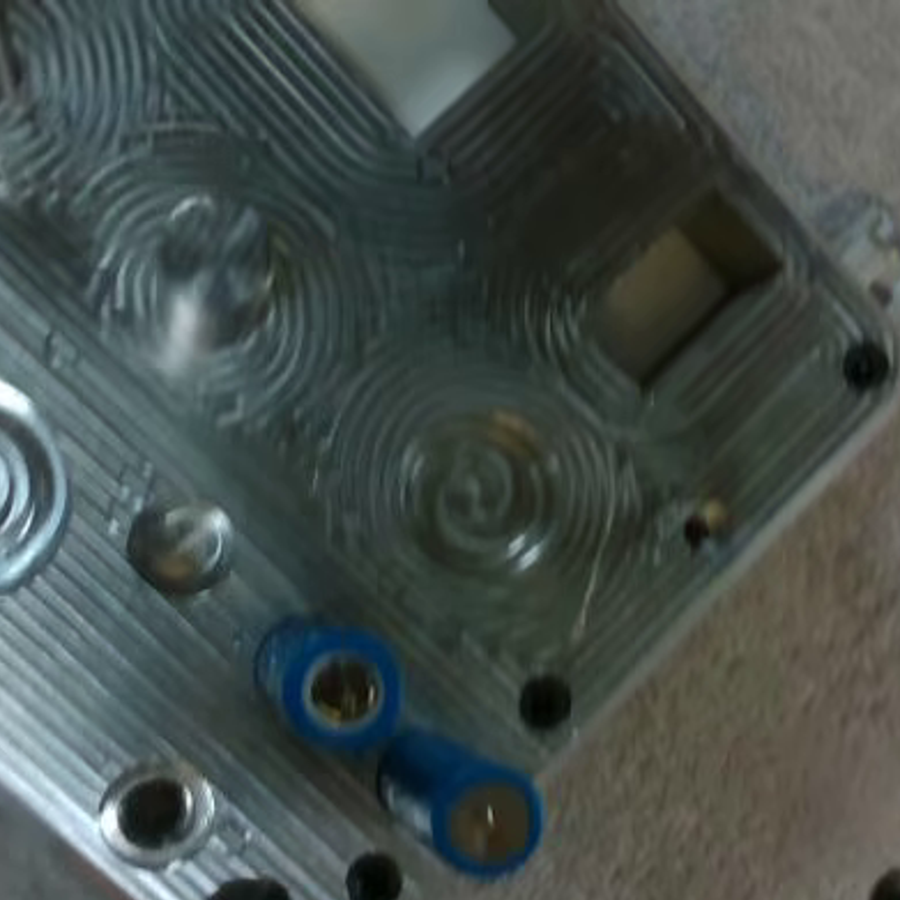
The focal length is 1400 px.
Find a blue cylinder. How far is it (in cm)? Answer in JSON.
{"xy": [475, 806], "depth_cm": 21.5}
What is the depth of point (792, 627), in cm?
34.3
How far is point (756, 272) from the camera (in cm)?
28.0
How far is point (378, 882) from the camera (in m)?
0.26
